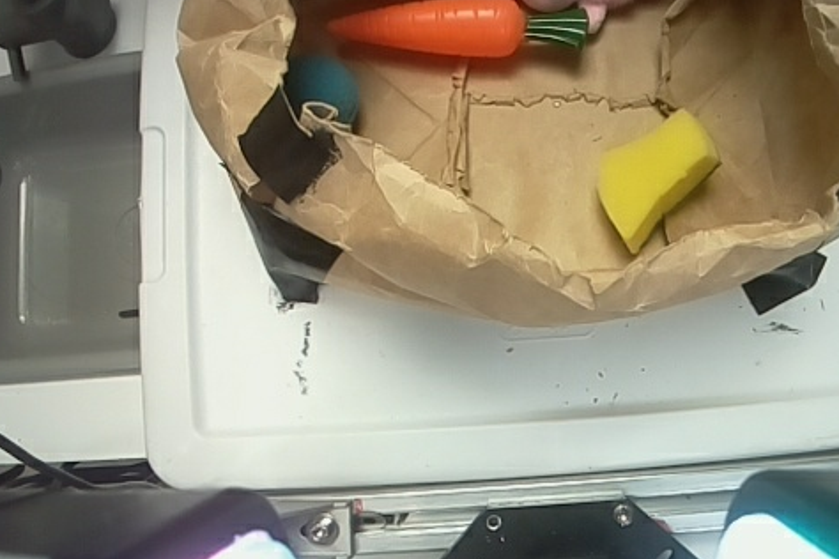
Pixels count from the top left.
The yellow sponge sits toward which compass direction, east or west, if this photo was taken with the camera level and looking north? east
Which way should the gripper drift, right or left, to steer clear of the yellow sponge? left
